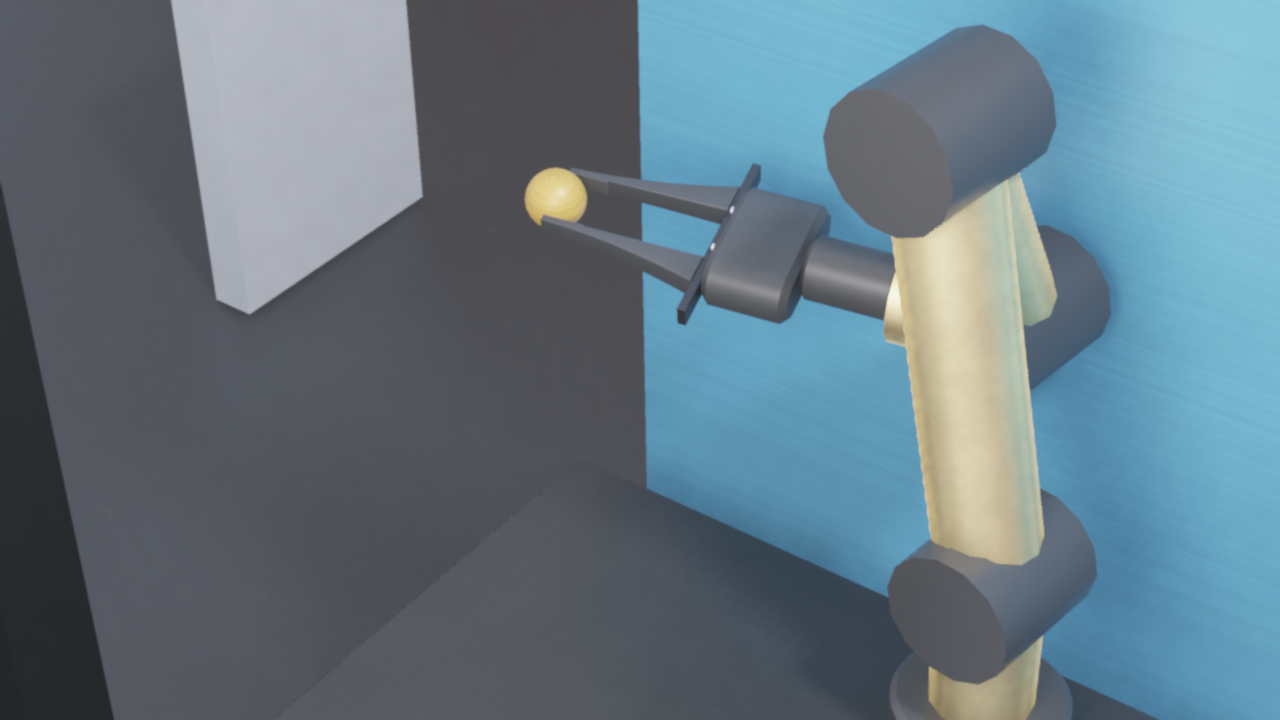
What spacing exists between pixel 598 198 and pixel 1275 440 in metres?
2.211

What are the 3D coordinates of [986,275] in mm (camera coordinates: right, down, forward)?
(186, -45, 1242)

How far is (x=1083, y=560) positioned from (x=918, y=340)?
0.189 meters

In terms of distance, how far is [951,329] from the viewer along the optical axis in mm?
1256

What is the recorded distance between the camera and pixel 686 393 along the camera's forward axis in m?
1.722

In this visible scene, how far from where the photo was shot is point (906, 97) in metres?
1.180

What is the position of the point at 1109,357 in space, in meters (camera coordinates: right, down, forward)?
(0.297, -0.002, 1.463)

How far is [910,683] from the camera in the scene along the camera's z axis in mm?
1433

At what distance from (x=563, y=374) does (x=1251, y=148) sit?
1931mm

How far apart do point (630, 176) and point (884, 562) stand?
198.4cm

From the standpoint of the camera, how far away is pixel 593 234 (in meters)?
1.467

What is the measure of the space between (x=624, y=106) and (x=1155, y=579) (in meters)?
2.350

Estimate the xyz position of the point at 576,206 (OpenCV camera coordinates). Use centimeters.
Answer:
(-4.1, -9.9, 148.4)

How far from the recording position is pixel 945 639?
135.1 centimetres

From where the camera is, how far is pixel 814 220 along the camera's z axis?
1.450 m

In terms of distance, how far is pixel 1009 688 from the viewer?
1.380 m

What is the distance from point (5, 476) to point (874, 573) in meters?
0.918

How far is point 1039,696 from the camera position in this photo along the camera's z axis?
1422 mm
